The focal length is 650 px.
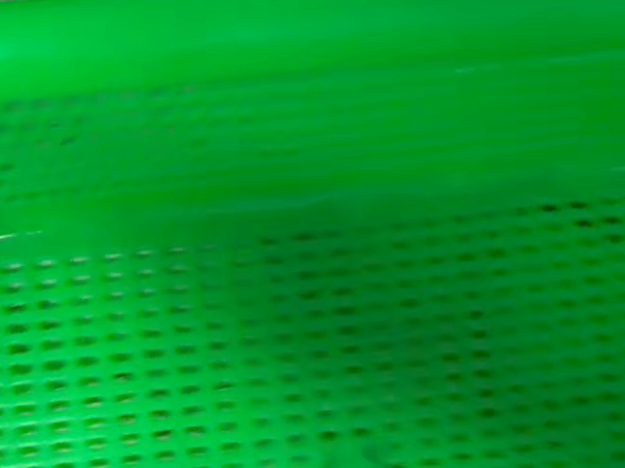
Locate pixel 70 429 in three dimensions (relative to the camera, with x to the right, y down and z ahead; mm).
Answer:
(-81, 64, 214)

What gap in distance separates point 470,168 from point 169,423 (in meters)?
0.136

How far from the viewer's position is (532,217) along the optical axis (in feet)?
0.944

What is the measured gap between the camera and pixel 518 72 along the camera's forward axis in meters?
0.196

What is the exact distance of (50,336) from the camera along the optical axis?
0.214 meters

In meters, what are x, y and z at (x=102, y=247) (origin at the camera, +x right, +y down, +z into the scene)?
(-0.073, 0.004, 0.224)

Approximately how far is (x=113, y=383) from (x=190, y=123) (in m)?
0.097

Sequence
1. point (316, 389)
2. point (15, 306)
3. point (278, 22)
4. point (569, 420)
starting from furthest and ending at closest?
1. point (569, 420)
2. point (316, 389)
3. point (15, 306)
4. point (278, 22)

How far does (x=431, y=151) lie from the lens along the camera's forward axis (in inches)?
9.58

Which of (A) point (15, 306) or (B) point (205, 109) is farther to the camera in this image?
(A) point (15, 306)

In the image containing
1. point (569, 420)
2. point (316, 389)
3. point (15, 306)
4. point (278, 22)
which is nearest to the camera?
point (278, 22)

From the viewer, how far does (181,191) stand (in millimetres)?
222

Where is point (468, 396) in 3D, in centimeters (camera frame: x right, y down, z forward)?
(5.0, 5.5, 27.2)

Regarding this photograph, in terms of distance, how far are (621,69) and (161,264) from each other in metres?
0.137

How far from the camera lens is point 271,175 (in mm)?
228

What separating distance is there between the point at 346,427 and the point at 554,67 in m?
0.126

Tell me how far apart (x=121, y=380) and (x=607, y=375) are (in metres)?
0.178

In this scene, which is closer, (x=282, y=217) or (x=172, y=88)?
(x=172, y=88)

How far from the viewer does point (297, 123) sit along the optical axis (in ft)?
0.633

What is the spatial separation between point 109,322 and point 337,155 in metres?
0.092

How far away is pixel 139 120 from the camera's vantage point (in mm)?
164

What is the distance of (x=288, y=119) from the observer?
18.9 centimetres

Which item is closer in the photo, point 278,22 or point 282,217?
point 278,22
